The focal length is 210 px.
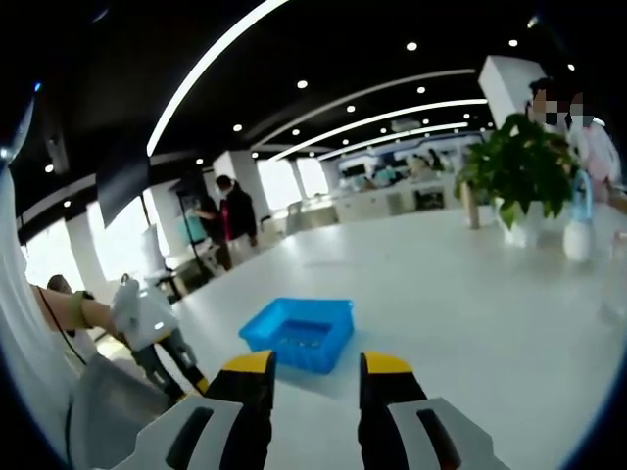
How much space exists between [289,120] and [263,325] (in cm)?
391.0

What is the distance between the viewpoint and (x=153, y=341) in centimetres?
16.2

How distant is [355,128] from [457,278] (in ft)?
16.34

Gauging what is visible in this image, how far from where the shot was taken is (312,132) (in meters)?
4.31

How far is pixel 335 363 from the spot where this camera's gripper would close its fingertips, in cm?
18.0

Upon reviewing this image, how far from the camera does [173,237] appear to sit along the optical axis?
3.58 meters

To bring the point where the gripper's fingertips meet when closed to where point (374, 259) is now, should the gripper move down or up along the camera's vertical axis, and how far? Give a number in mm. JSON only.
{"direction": "up", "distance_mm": 39}

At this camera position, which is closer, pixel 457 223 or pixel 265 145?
pixel 457 223

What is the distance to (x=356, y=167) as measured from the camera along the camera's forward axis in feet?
15.66

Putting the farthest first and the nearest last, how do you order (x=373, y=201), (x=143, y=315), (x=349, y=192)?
(x=349, y=192) > (x=373, y=201) > (x=143, y=315)

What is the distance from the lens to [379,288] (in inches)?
17.53

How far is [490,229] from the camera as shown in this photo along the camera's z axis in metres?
0.52

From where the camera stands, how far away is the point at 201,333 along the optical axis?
45.0 centimetres

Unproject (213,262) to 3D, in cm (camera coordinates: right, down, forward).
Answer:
(-133.4, 13.9, 246.9)

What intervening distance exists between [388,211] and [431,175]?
7.693 feet

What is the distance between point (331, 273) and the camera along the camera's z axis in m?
0.60

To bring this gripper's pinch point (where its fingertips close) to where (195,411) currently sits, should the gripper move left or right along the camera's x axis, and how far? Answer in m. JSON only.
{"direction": "left", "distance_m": 0.044}

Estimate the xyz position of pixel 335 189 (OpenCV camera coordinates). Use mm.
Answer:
(500, -1598, 5114)

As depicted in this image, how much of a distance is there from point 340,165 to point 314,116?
5.309ft

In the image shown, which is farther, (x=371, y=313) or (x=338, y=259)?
(x=338, y=259)

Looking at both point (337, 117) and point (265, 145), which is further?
point (265, 145)

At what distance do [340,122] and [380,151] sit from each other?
1.25m

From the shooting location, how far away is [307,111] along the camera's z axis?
3085 millimetres

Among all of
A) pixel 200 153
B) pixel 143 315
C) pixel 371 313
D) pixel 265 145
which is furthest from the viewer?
pixel 265 145

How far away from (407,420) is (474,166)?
617 mm

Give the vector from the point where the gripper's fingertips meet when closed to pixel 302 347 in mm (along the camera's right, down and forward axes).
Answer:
(-22, 64, 130)

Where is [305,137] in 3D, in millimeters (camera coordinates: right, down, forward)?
(-257, -2759, 4458)
